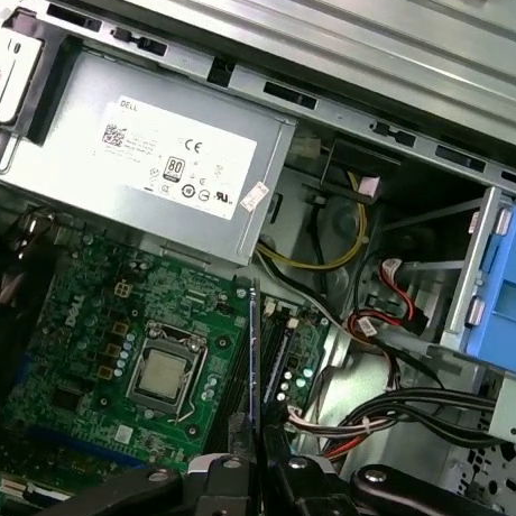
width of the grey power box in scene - 8 cm
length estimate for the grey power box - 11 cm
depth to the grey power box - 22 cm
